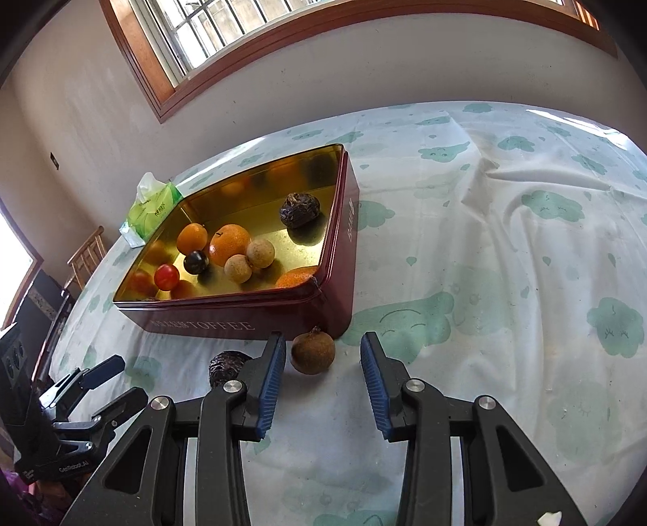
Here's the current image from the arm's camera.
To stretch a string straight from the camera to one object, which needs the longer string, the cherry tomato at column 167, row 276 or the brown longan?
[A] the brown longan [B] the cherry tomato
[B] the cherry tomato
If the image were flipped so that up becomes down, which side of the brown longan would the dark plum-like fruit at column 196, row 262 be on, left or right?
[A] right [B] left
[B] left
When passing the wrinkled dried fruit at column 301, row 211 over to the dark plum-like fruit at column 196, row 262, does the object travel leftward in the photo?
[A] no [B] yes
[B] yes
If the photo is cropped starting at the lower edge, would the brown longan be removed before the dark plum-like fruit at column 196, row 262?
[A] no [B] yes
[B] yes
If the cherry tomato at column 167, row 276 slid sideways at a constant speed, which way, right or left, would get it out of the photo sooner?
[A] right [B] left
[B] left
